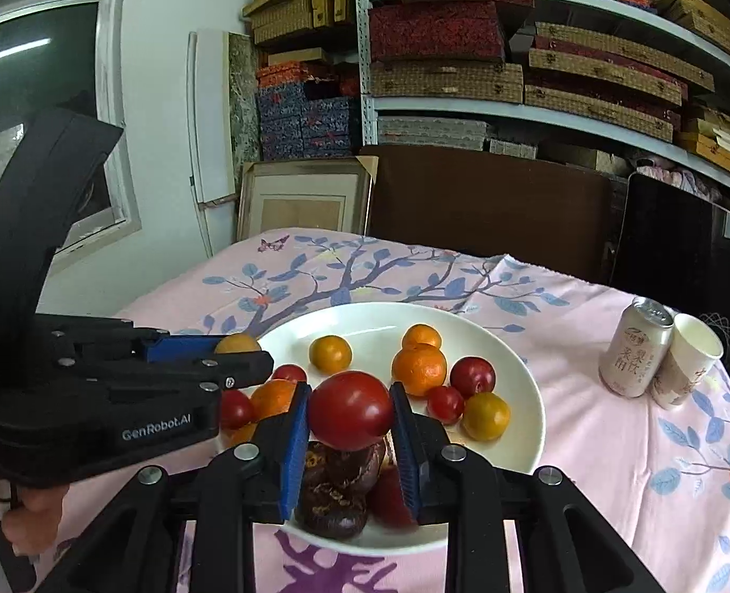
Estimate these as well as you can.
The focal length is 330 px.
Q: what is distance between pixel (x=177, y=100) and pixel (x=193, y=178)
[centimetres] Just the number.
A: 36.4
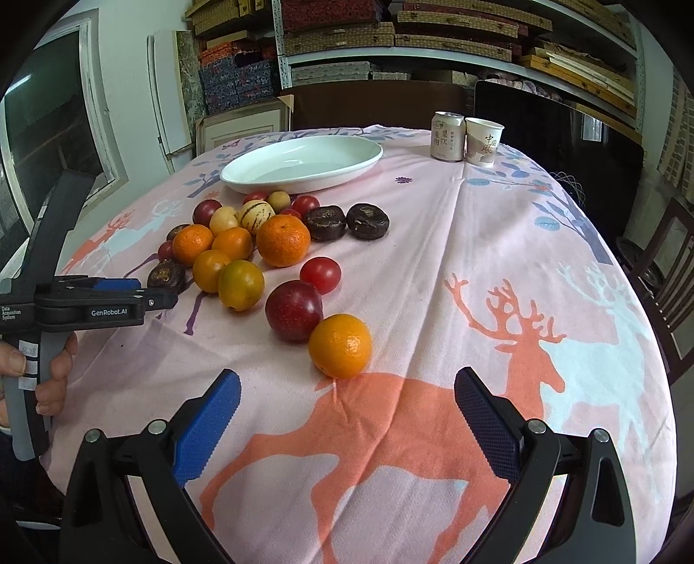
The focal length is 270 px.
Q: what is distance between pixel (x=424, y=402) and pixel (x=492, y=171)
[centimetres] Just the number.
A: 41.7
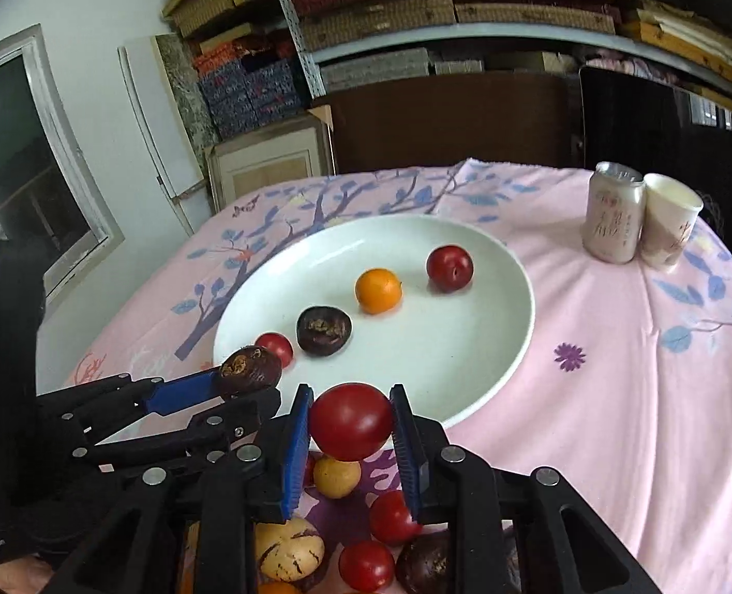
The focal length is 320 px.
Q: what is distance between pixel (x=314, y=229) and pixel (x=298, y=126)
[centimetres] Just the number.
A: 84.7
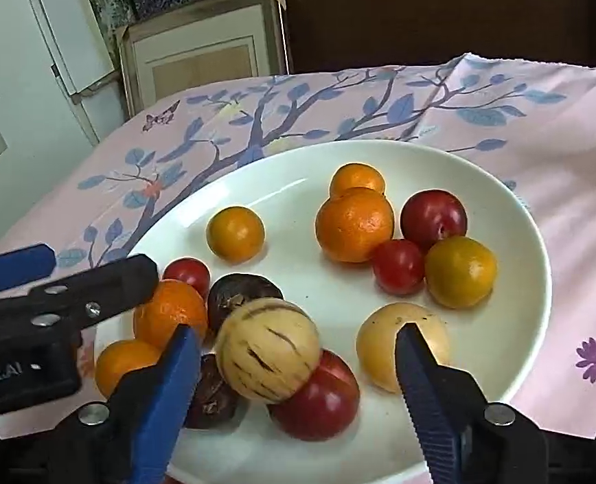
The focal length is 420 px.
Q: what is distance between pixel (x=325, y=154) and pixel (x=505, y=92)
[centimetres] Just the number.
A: 20.9
